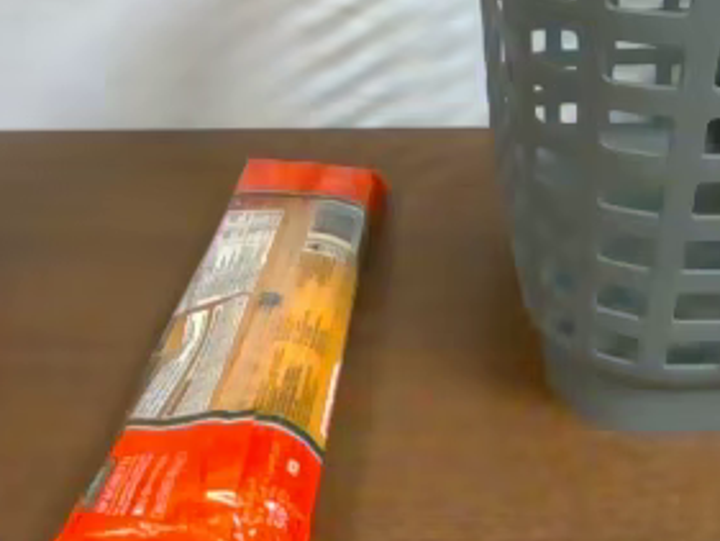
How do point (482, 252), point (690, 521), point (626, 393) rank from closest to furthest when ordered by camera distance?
point (690, 521) < point (626, 393) < point (482, 252)

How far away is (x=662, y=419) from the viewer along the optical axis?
33.2cm

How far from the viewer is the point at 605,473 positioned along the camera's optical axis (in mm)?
325

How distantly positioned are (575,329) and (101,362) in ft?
0.73

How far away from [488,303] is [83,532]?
22.3cm

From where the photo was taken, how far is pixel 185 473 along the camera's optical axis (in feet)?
0.94

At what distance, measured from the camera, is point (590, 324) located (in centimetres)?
30.6

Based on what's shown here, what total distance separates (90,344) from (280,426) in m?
0.15

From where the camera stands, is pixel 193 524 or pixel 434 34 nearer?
pixel 193 524

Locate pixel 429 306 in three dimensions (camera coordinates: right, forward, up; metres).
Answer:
(0.036, 0.427, -0.018)

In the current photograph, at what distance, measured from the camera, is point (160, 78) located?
619 millimetres

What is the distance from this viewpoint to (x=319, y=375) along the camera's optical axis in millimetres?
336

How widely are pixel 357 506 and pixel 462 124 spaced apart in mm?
370

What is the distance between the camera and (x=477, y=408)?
359 millimetres

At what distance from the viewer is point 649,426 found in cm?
33.7

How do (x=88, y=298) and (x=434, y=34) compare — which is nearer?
(x=88, y=298)

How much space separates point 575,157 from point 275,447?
0.467 feet

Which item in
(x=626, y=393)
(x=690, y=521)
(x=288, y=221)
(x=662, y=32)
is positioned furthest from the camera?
(x=288, y=221)

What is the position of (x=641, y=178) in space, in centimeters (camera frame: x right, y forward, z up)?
(8.8, 25.2, 2.9)

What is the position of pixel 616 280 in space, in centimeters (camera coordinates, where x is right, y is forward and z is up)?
(8.9, 28.3, -0.4)

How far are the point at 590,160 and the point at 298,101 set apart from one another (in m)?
0.39

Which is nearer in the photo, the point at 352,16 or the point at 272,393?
the point at 272,393

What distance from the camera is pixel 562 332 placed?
0.33 meters
